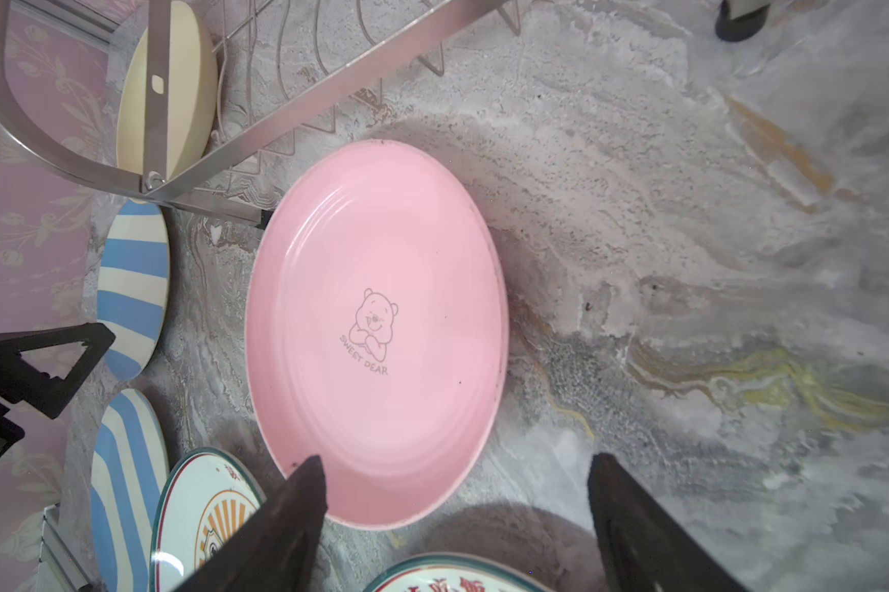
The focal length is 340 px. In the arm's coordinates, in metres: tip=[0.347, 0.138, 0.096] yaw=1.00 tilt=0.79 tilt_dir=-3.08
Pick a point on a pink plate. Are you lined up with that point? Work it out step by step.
Pink plate: at (376, 316)
Going straight down, the gripper lands at: (540, 411)
Gap right in the picture ≈ -0.104 m
Gap up in the picture ≈ 0.045 m
Picture right, in the arm's axes = (cos(yaw), sin(yaw)) = (cos(1.00), sin(1.00)) = (0.540, 0.841)
Picture up, in the arm's axes = (-sin(yaw), cos(yaw)) = (-0.841, 0.540)
Move = gap right × picture right + gap up × picture up = -0.104 × (0.540, 0.841) + 0.045 × (-0.841, 0.540) = (-0.094, -0.063) m
Goal = tip + move = (0.347, 0.138) + (-0.094, -0.063) = (0.253, 0.075) m
Length of the move = √((-0.094)² + (-0.063)²) = 0.113 m
Lined up (within 0.02 m)? 0.113 ≥ 0.02, so no
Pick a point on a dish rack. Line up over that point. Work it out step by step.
Dish rack: at (158, 193)
Going straight down, the gripper lands at: (540, 411)
Gap right in the picture ≈ -0.201 m
Gap up in the picture ≈ 0.115 m
Picture right, in the arm's axes = (cos(yaw), sin(yaw)) = (cos(1.00), sin(1.00)) = (0.540, 0.841)
Picture up, in the arm's axes = (-sin(yaw), cos(yaw)) = (-0.841, 0.540)
Move = gap right × picture right + gap up × picture up = -0.201 × (0.540, 0.841) + 0.115 × (-0.841, 0.540) = (-0.205, -0.107) m
Goal = tip + move = (0.347, 0.138) + (-0.205, -0.107) = (0.142, 0.031) m
Length of the move = √((-0.205)² + (-0.107)²) = 0.231 m
Already lined up (within 0.02 m)? 0.231 ≥ 0.02, so no
